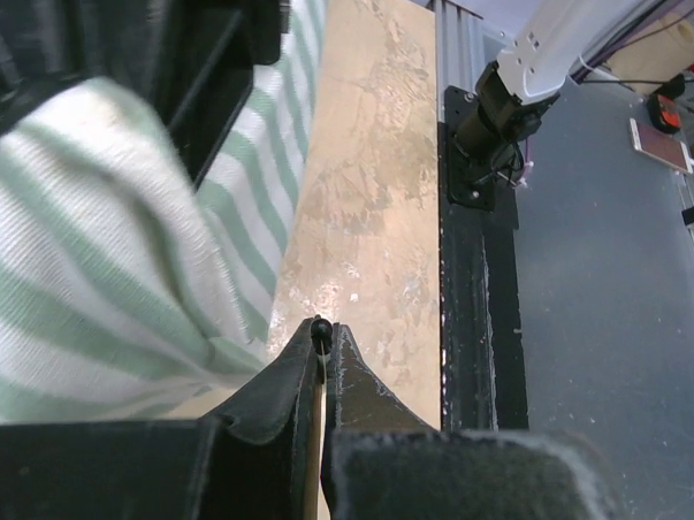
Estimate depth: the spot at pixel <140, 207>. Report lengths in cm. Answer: Approx. 8.7 centimeters
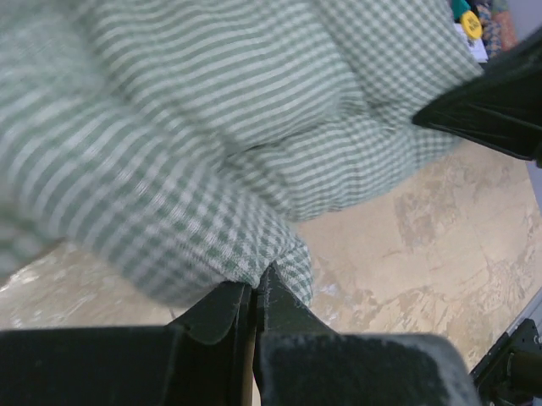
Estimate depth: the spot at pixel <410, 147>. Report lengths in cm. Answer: Approx. 23.9 centimeters
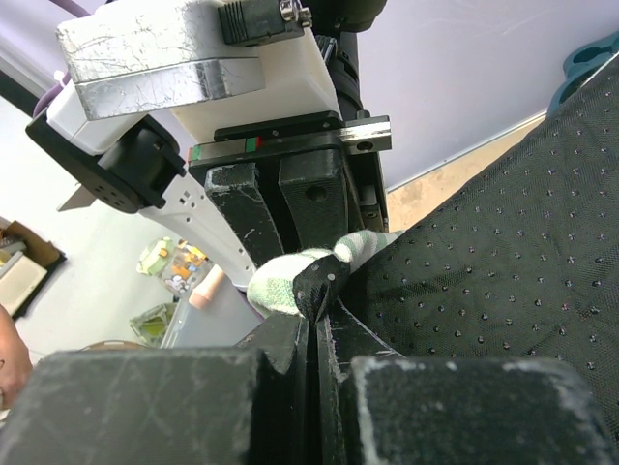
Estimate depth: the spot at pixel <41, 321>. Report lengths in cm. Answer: Approx. 238.4 centimeters
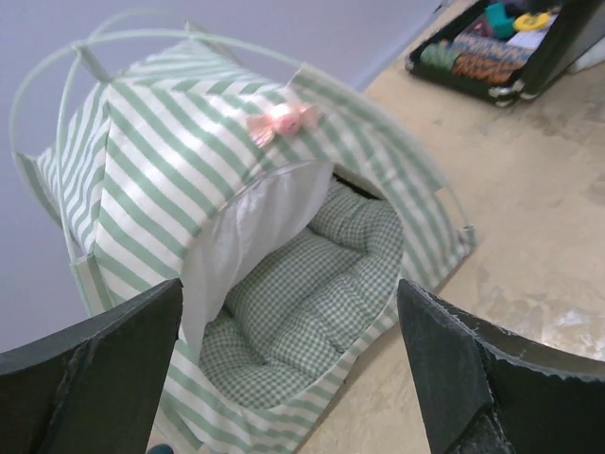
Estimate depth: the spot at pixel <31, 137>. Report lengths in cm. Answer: Approx. 42.6 centimeters
